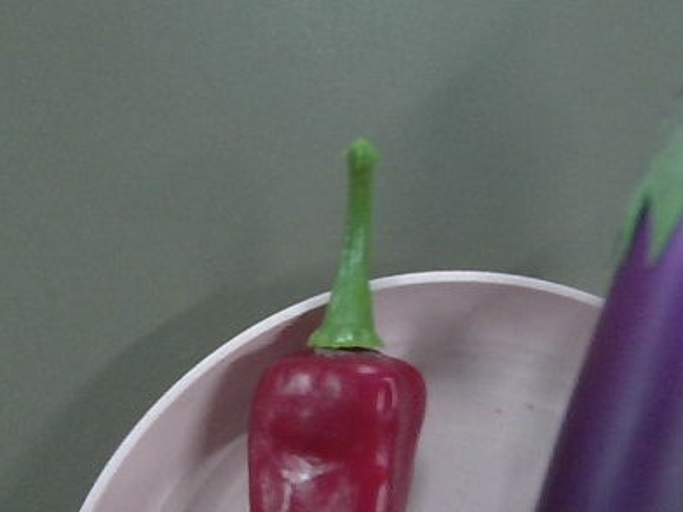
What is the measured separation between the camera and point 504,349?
0.231 m

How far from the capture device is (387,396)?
0.200 metres

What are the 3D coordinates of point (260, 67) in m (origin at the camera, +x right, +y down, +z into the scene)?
(-0.026, -0.061, 0.269)

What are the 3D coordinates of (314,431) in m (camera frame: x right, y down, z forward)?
(-0.007, 0.044, 0.200)

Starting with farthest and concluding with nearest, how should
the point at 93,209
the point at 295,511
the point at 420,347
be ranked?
1. the point at 93,209
2. the point at 420,347
3. the point at 295,511

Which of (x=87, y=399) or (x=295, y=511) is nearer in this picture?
(x=295, y=511)

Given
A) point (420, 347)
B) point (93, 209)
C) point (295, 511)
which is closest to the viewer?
point (295, 511)

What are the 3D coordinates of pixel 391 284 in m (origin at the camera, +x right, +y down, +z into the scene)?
(0.014, 0.008, 0.219)

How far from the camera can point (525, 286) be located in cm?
21.9

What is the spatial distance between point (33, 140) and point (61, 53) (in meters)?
0.030

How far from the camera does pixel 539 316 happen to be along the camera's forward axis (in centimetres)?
22.5

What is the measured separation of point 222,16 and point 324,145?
2.18 inches

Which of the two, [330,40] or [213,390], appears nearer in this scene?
[213,390]

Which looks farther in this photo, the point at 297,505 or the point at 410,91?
the point at 410,91

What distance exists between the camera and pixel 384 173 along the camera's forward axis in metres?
0.261

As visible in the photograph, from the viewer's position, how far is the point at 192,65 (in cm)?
26.8

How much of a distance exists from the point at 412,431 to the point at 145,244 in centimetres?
10.2

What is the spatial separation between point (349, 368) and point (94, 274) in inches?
3.74

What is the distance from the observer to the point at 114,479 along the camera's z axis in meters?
0.209

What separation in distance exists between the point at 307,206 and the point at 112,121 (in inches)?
2.67

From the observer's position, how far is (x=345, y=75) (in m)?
0.269

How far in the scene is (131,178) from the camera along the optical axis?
259 mm
